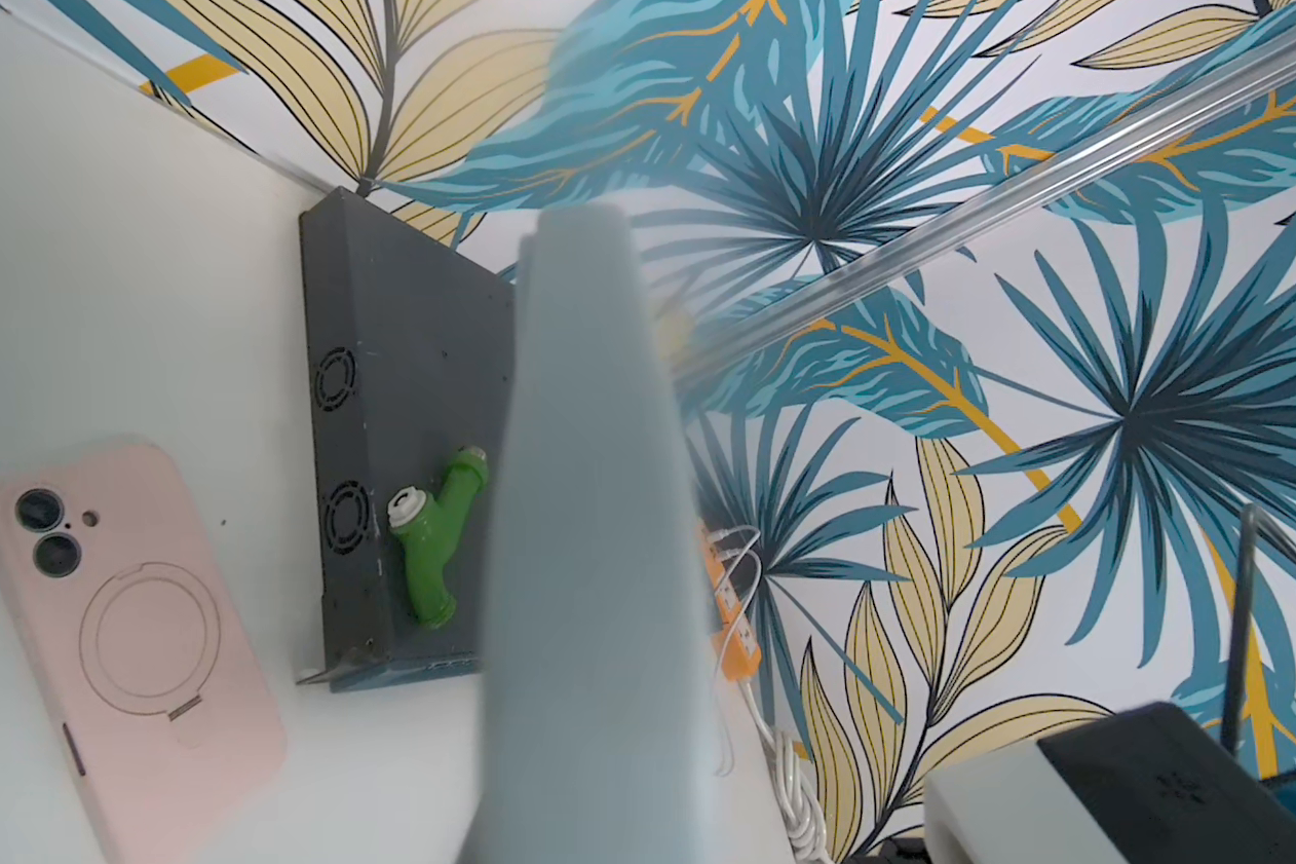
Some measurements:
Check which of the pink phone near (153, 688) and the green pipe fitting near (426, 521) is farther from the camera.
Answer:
green pipe fitting
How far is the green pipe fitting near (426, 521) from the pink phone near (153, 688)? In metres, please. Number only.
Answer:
0.133
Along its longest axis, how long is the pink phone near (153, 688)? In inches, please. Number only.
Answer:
5.9
